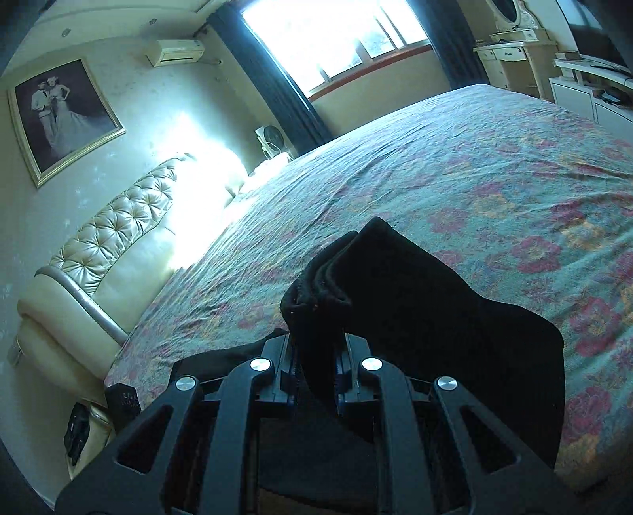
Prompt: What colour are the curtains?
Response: dark blue

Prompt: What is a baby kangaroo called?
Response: a joey

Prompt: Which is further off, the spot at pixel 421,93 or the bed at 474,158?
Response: spot at pixel 421,93

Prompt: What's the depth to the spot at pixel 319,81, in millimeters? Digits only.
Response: 2569

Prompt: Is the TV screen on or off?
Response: off

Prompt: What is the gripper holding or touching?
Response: black cloth or clothing

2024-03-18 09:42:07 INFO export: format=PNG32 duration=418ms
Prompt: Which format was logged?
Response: PNG32

